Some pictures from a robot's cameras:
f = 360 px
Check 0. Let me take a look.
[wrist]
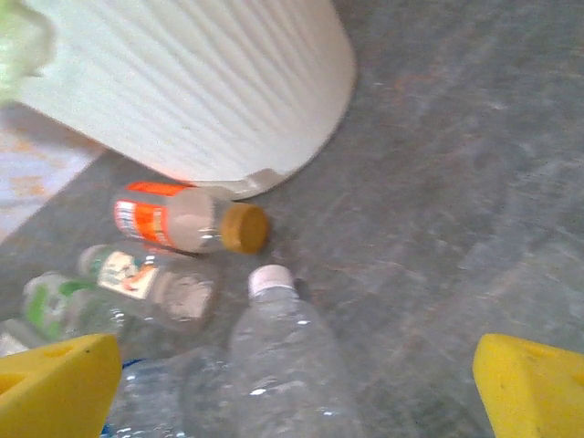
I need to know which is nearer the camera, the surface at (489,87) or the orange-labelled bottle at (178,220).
the surface at (489,87)
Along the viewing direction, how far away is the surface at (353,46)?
around 34.3 cm
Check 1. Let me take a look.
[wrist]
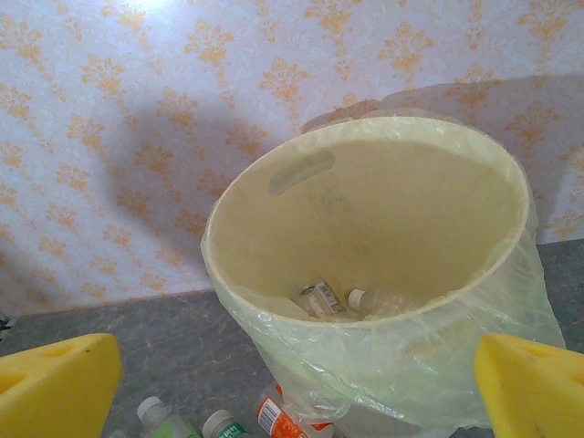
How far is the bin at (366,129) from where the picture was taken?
around 39.8 cm
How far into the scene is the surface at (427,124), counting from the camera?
around 36.1 cm
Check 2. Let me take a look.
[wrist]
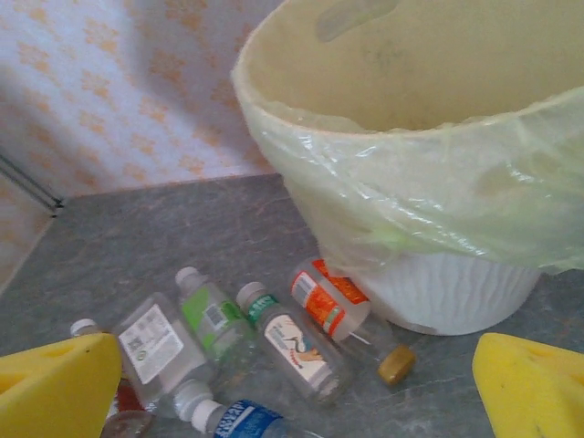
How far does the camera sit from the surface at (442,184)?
around 15.3 cm
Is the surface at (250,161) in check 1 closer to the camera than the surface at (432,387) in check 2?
no
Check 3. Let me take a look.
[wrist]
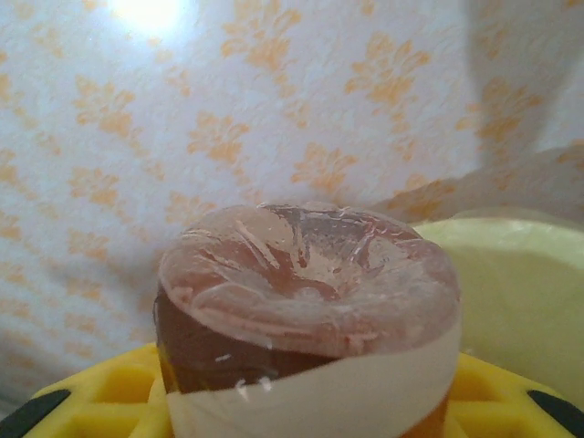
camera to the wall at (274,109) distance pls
around 28.1 cm
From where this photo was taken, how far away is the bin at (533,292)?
around 27.8 cm
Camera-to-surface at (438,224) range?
around 27.8 cm
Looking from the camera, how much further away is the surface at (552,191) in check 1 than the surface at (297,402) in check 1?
around 22.6 cm
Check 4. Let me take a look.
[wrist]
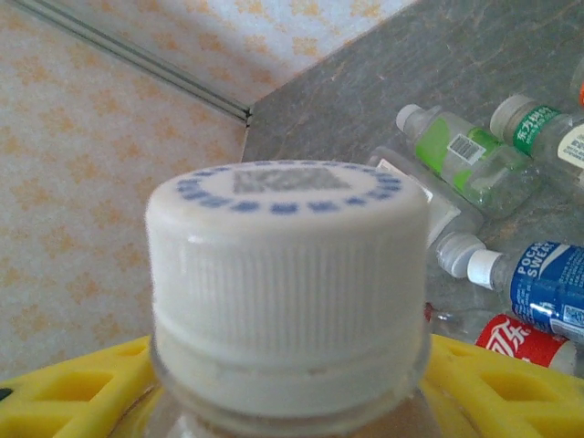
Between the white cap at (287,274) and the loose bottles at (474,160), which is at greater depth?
the loose bottles
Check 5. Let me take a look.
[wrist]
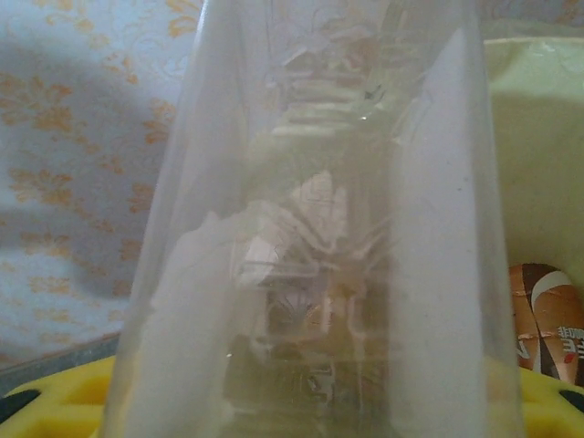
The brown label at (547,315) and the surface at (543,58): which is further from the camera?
the brown label at (547,315)
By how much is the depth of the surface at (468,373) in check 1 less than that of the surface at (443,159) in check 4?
14.2 cm
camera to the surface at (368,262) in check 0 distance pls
around 24.8 cm
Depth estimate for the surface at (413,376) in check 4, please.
around 6.4 cm
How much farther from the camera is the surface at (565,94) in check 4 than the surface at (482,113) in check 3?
4.8 cm
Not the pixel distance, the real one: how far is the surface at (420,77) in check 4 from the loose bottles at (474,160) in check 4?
around 20.2 cm
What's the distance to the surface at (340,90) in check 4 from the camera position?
around 58.1 cm
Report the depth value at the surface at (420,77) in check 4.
around 45.9 cm
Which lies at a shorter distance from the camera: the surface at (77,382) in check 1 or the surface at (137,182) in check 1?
the surface at (77,382) in check 1
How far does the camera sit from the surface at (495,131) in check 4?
around 31.3 cm
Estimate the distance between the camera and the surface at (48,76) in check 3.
around 27.3 cm
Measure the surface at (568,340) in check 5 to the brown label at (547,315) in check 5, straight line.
around 1.9 cm
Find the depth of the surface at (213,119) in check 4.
around 85.5 cm
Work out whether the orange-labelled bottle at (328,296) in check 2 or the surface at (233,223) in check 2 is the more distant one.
the surface at (233,223) in check 2
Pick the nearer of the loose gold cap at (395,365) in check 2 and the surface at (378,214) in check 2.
the surface at (378,214) in check 2
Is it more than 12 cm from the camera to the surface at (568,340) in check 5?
yes
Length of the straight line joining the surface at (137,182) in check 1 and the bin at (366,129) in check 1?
around 35.2 cm
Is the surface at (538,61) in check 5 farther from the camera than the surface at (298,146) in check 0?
no
